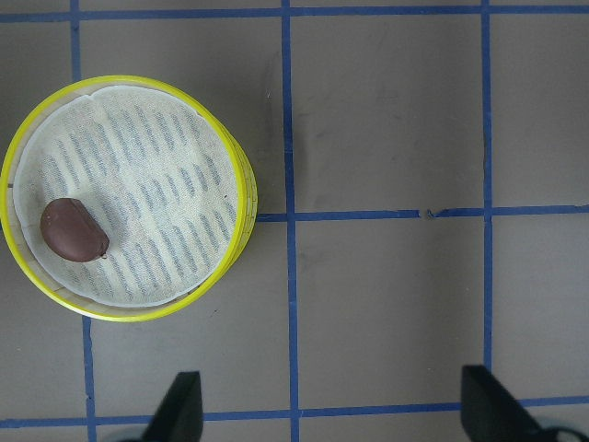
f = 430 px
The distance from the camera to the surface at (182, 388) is 130mm.
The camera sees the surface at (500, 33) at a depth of 501mm.
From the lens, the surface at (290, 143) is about 499mm away.
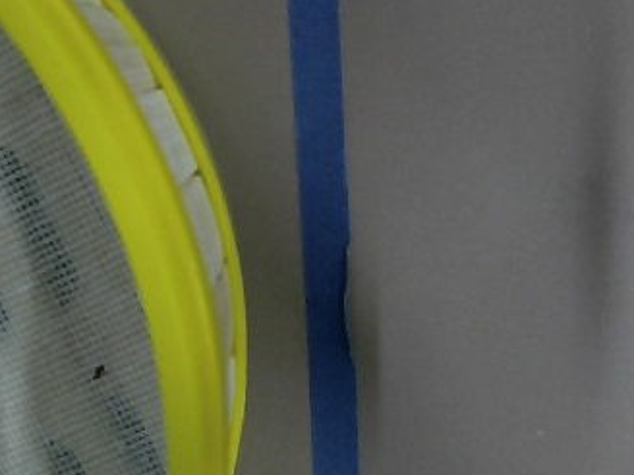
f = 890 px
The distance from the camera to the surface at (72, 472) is 174mm.
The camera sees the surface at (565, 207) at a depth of 183mm.
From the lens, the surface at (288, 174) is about 179mm away.
